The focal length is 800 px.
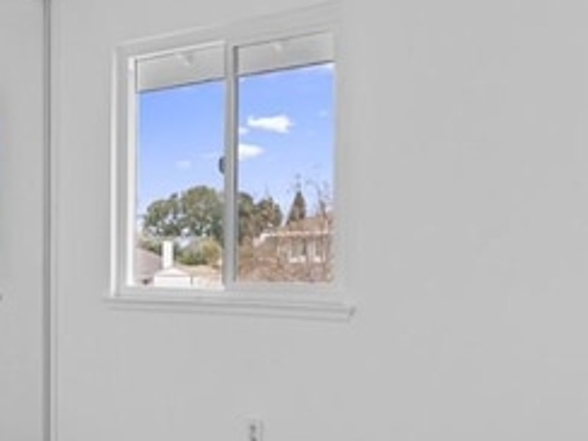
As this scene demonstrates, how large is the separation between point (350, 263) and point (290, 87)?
2.73ft

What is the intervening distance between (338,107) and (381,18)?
377 mm

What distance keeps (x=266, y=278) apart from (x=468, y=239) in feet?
3.14

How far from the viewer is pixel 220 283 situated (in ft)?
11.8

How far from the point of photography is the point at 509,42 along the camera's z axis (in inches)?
114

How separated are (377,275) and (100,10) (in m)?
1.95

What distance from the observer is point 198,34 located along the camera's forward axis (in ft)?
12.0

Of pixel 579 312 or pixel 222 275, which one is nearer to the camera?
pixel 579 312

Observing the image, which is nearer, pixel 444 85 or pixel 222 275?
pixel 444 85

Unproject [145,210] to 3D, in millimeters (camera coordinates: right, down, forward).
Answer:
(-721, -42, 3869)

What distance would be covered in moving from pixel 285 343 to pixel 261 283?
31cm

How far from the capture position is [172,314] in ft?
11.9

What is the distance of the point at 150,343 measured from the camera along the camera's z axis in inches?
145

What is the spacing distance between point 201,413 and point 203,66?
1.58m

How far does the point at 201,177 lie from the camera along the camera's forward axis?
12.2 feet

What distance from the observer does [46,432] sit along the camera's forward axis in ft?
13.0

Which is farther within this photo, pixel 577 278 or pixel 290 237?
pixel 290 237

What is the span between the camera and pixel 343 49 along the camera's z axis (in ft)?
10.7

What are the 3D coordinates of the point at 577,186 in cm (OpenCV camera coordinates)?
(96, -11, 275)

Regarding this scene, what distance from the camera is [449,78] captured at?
3006 mm

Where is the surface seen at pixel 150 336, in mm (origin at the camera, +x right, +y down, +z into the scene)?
(-672, 544, 3696)
